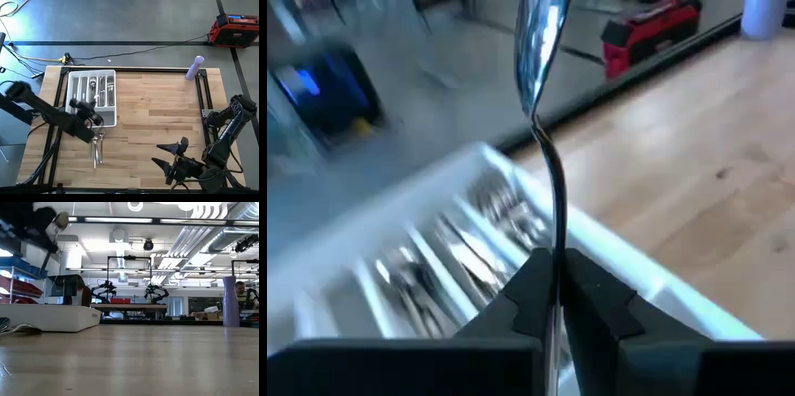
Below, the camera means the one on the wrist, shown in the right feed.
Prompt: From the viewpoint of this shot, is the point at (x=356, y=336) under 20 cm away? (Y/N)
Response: N

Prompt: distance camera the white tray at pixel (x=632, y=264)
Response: 27 cm

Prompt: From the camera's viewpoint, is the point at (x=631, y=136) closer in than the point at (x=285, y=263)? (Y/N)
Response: N

